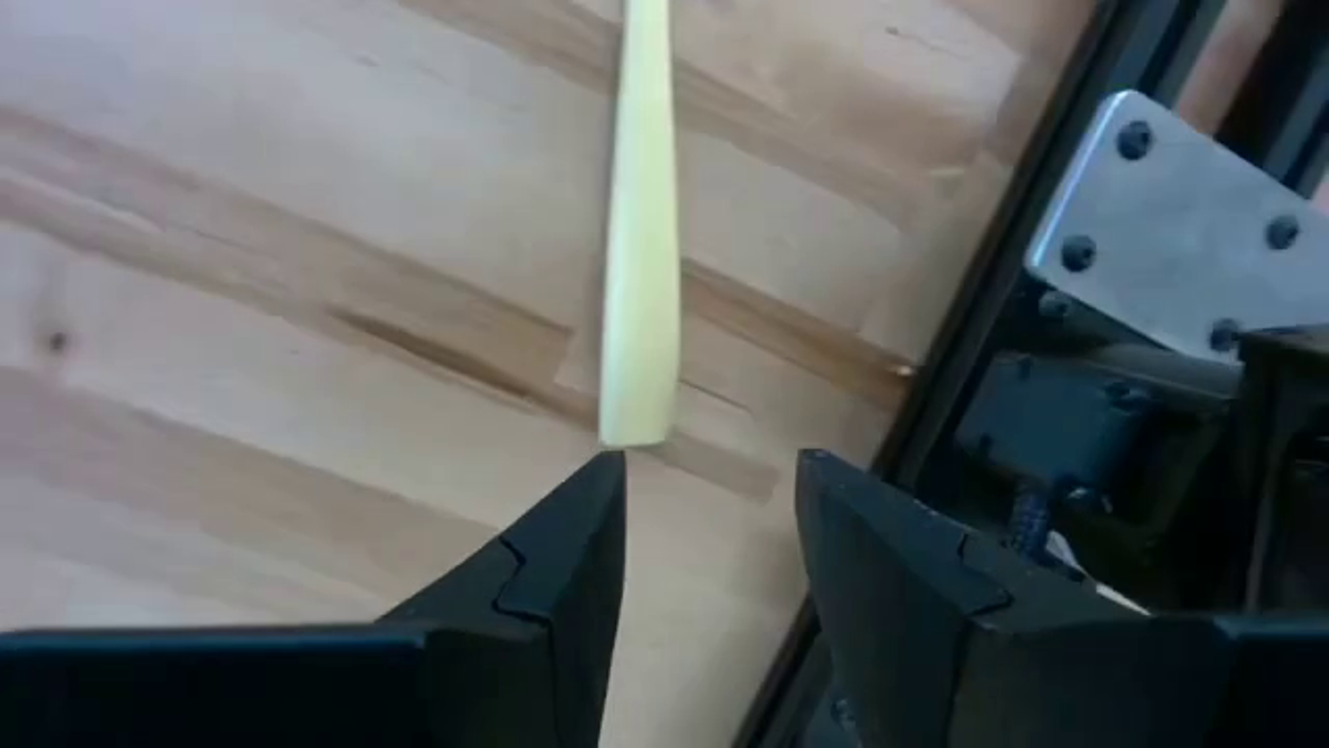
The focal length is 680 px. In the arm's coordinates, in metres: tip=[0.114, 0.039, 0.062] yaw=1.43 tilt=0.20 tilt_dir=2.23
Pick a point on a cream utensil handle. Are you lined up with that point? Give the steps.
Cream utensil handle: at (638, 354)
Spot straight below the gripper: (663, 380)
Gap right in the picture: about -0.006 m
Gap up in the picture: about 0.007 m
Picture right, in the arm's axes = (cos(yaw), sin(yaw)) = (cos(1.43), sin(1.43)) = (0.140, 0.990)
Picture up, in the arm's axes = (-sin(yaw), cos(yaw)) = (-0.990, 0.140)
Move = gap right * picture right + gap up * picture up = -0.006 * (0.140, 0.990) + 0.007 * (-0.990, 0.140) = (-0.008, -0.005) m
New position = tip + move = (0.114, 0.039) + (-0.008, -0.005) = (0.106, 0.034) m
Length of the move = sqrt((-0.008)^2 + (-0.005)^2) = 0.009 m
Lined up (within 0.02 m)? 0.009 < 0.02, so yes
